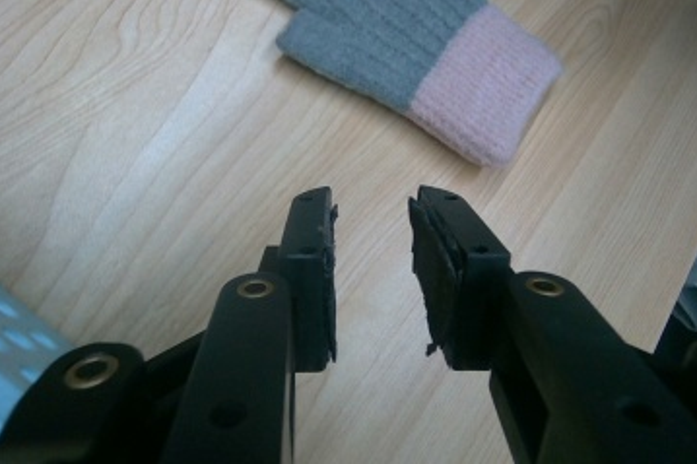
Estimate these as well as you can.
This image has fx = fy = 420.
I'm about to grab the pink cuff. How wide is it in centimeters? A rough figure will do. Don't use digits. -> five centimetres
